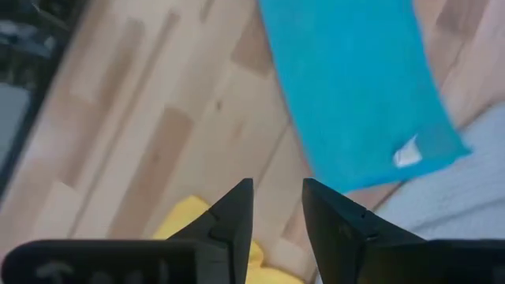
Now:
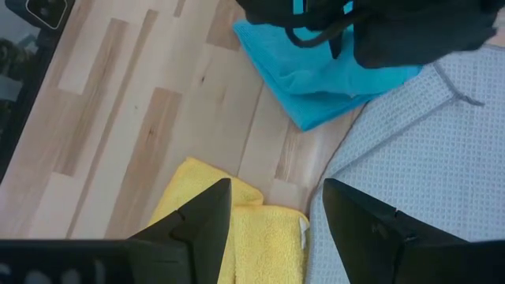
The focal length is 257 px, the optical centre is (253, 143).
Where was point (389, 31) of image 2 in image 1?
moved
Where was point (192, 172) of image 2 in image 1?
[191, 212]
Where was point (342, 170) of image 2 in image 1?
hidden
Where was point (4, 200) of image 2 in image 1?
[12, 199]
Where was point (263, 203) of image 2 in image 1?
[262, 264]
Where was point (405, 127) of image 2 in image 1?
[462, 211]
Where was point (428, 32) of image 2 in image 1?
moved
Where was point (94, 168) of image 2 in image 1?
[94, 185]
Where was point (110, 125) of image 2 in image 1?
[114, 142]
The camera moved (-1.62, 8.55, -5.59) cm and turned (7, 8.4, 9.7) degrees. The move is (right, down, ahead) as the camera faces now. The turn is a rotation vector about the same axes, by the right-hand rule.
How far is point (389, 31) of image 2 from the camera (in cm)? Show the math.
In image 1: it moved, so can't triangulate
Depth by eye ~ 13.5 cm
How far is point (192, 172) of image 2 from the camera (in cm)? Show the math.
In image 1: (191, 212)
Lens distortion: small
Corrected for the turn = (191, 212) rotated by (-7, -8.4, -9.7) degrees = (162, 265)
Parallax in y = 265 - 172 = 93 px
Pixels from centre = 265 - 143 = 122 px
Depth = (focal length * move down - pixels from centre * move ahead) / parallax = (257 * 8.55 - 122 * (-5.59)) / 93 = (2197.35 - (-681.98)) / 93 = 2879.33 / 93 = 31.0 cm
